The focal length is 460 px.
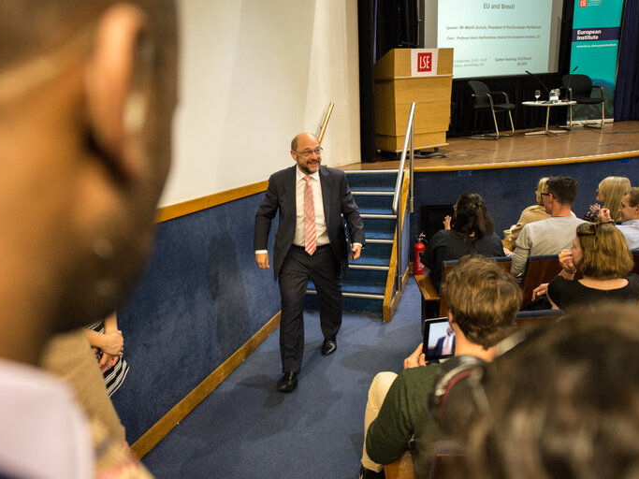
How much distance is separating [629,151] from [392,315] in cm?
447

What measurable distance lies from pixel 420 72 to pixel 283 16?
2648 mm

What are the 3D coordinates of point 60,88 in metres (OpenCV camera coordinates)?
(-0.14, -0.08, 0.25)

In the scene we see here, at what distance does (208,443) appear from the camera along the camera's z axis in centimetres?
270

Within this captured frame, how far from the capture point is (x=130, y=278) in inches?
11.8

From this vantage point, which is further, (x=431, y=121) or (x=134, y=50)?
(x=431, y=121)

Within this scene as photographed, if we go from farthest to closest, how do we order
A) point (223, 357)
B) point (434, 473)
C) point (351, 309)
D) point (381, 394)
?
1. point (351, 309)
2. point (223, 357)
3. point (381, 394)
4. point (434, 473)

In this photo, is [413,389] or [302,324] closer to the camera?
[413,389]

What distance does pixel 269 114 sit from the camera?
3.88 m

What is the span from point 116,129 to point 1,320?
0.39ft

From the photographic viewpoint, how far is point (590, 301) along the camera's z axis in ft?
7.35

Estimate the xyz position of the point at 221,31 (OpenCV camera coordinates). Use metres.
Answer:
(-0.66, -1.39, 3.07)

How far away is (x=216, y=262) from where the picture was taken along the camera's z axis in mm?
3196

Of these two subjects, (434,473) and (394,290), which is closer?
(434,473)

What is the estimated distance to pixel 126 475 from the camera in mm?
305

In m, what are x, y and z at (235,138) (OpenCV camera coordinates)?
(-0.61, -0.73, 3.34)

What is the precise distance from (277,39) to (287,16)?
33 centimetres

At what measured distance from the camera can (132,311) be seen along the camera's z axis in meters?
2.42

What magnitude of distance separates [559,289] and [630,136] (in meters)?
7.10

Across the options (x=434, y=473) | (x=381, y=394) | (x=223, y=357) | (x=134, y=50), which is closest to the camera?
(x=134, y=50)

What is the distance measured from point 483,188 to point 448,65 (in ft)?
6.33

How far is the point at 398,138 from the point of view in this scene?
621cm

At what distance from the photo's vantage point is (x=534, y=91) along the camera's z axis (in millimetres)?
9900
